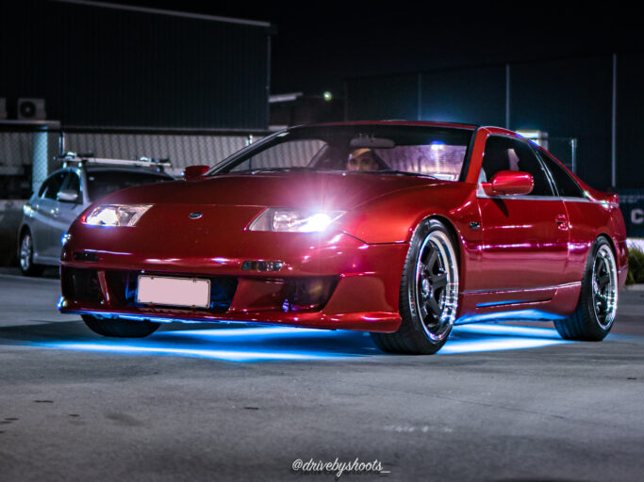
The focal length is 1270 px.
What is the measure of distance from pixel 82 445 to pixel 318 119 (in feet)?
184

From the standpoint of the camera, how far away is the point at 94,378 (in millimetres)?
5930

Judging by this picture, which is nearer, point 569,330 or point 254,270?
point 254,270

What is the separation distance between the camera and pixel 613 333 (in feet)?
30.8

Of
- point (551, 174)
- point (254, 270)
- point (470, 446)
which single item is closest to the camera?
point (470, 446)

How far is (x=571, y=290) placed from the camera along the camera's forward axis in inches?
334

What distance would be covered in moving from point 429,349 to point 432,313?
202mm

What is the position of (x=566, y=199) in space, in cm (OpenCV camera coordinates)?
(166, -28, 864)

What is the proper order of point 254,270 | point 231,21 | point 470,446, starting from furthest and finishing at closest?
point 231,21, point 254,270, point 470,446

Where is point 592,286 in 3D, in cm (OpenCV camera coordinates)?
(186, 31, 873)

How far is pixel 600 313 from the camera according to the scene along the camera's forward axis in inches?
348

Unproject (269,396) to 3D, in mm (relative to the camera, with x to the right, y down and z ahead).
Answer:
(-228, 673, 5490)

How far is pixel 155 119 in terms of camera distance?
41.3m

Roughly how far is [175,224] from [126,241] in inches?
11.9

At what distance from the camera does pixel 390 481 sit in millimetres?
3987

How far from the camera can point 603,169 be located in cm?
4012

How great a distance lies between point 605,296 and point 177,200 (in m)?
3.45

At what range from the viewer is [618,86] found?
40.1 meters

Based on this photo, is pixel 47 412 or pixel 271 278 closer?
pixel 47 412

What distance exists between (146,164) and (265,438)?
1360cm

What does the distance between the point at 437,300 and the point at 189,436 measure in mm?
2793

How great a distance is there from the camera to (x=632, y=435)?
4792 mm

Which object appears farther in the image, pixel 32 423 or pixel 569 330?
pixel 569 330
